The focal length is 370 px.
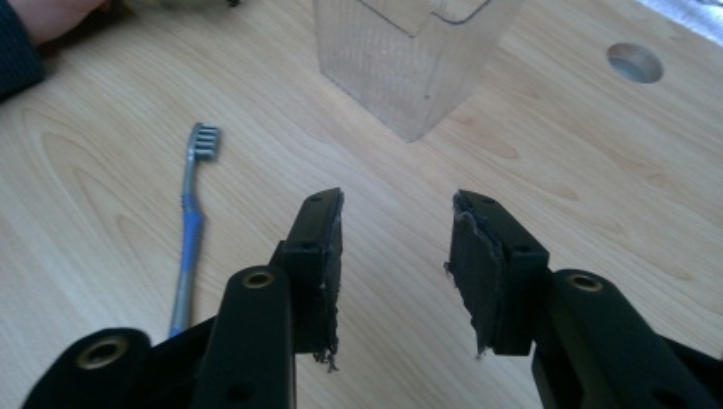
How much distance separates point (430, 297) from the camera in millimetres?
223

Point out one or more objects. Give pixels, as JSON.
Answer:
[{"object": "clear container", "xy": [410, 51]}]

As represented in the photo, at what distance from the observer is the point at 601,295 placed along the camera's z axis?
66 mm

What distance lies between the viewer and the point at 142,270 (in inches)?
8.53

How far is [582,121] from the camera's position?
0.29 m

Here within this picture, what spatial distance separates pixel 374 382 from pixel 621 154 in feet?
0.82

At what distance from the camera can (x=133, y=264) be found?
8.57 inches

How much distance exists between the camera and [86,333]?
200 mm

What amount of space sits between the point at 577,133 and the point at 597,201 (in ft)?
0.20

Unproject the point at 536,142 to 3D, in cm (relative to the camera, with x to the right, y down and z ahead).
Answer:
(13.4, -4.8, 28.0)

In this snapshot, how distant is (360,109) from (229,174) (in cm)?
10.7

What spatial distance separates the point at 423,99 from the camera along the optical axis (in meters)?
0.23

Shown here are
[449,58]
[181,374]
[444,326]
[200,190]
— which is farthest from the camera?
[200,190]

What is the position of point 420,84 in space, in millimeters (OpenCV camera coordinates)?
(36, -71, 218)

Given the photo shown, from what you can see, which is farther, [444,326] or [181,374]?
[444,326]

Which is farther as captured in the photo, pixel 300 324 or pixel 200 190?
pixel 200 190

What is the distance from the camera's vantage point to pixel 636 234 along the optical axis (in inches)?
9.93

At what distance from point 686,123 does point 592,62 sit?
0.292 feet
